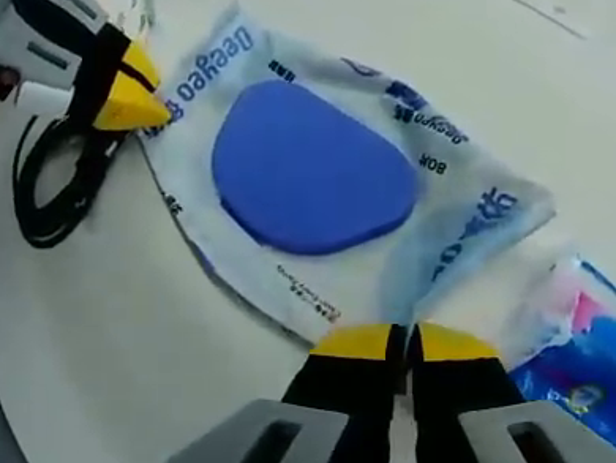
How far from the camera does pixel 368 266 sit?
13.3 cm

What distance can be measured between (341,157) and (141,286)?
0.12 m

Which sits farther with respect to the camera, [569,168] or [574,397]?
[569,168]

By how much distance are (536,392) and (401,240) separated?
86mm

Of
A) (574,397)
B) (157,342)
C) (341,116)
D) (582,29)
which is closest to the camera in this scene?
(574,397)

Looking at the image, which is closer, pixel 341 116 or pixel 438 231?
pixel 438 231

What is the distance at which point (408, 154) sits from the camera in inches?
5.86

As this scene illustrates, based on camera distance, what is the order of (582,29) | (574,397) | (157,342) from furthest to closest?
(582,29), (157,342), (574,397)

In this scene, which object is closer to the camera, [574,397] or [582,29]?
[574,397]

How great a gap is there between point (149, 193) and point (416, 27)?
8.51 inches

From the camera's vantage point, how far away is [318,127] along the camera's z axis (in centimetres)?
16.0

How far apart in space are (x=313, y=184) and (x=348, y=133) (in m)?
0.03

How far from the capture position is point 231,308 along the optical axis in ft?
0.46

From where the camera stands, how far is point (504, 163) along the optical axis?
0.15 metres

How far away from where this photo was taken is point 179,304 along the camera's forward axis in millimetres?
143

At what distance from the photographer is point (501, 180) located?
0.403ft

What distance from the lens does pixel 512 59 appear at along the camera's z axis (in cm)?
18.4

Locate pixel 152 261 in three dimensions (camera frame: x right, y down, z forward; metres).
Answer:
(-0.078, 0.017, 0.153)

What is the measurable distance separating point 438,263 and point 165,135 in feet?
0.52

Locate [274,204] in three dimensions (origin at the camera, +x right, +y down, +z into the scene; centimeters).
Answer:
(-1.5, -1.1, 14.6)

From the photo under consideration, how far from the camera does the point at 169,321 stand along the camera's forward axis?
14.0 centimetres

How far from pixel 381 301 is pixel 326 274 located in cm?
2.4

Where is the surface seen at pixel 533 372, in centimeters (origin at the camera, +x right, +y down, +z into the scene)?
(8.1, 5.9, 10.0)
